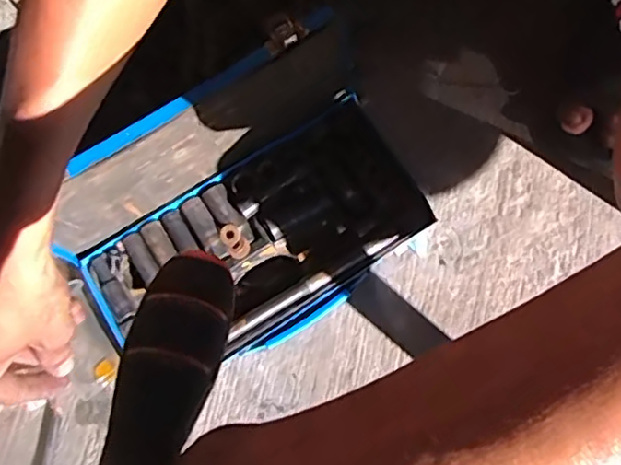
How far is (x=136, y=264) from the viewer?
56.2 cm

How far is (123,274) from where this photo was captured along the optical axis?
0.565 metres

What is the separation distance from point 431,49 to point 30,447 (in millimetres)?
536

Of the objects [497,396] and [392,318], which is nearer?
[497,396]

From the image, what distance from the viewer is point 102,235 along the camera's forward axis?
0.555 metres

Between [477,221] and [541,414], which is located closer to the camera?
[541,414]

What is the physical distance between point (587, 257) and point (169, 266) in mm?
452

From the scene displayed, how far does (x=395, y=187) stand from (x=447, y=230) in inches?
2.67

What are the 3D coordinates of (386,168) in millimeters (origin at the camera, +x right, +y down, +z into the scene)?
(72, -62, 574)

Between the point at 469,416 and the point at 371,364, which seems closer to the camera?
the point at 469,416

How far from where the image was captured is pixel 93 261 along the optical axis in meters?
0.561

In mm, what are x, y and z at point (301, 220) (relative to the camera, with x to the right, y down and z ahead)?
(-8, -12, 564)

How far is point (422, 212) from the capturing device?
0.555 metres

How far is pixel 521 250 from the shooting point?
0.570m

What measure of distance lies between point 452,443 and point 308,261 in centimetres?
41.8

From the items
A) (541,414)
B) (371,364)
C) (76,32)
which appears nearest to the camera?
(541,414)

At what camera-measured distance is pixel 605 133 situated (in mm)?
560

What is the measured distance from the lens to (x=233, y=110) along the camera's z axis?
0.498 metres

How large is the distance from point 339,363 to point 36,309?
0.939ft

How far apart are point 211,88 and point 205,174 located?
0.407 ft

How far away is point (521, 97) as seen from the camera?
58.7 cm

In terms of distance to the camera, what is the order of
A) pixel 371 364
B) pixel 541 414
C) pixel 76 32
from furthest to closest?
pixel 371 364, pixel 76 32, pixel 541 414

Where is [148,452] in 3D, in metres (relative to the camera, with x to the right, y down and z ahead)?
(-0.049, 0.067, 0.194)
